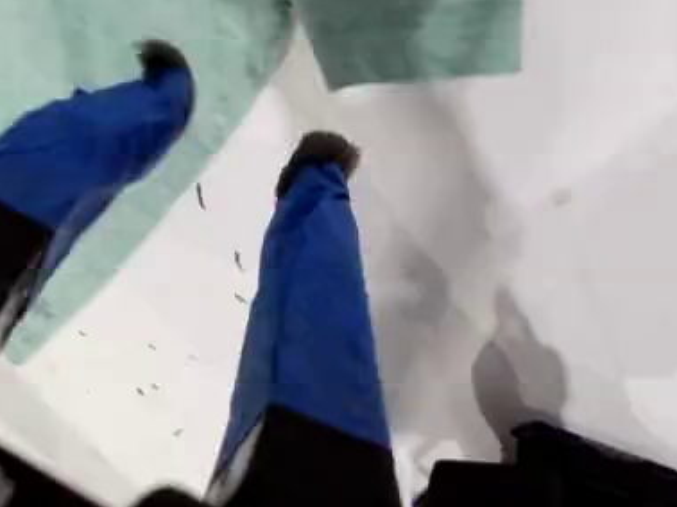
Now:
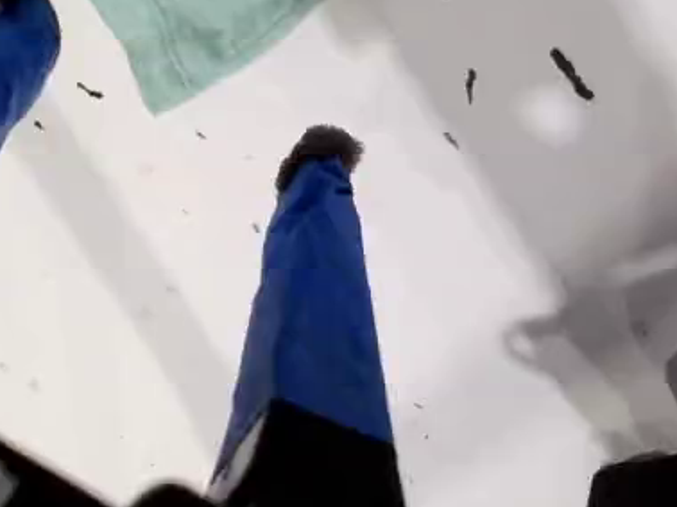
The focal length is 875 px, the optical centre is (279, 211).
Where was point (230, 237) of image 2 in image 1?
[89, 378]
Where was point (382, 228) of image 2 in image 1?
[186, 338]
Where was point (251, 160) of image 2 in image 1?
[85, 317]
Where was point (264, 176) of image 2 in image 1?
[97, 326]
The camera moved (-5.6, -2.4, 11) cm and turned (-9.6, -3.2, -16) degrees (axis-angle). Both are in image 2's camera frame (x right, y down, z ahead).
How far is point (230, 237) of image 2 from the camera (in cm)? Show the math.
Match in image 1: (89, 378)
Lens distortion: small
Without the rotation = (89, 378) rotated by (9.6, 3.2, 16) degrees = (124, 180)
Parallax in x = 124 - 230 = -106 px
Pixels from centre = 124 - 279 = -155 px
Depth = (focal length × move right - pixels from centre × move ahead) / parallax = (875 × (-5.6) - (-155) × 11) / (-106) = (-4900 - (-1705)) / (-106) = -3195 / (-106) = 30.1 cm
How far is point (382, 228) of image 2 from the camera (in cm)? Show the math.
Match in image 1: (186, 338)
Lens distortion: small
Without the rotation = (186, 338) rotated by (9.6, 3.2, 16) degrees = (224, 169)
Parallax in x = 224 - 382 = -158 px
Pixels from centre = 224 - 279 = -55 px
Depth = (focal length × move right - pixels from centre × move ahead) / parallax = (875 × (-5.6) - (-55) × 11) / (-158) = (-4900 - (-605)) / (-158) = -4295 / (-158) = 27.2 cm
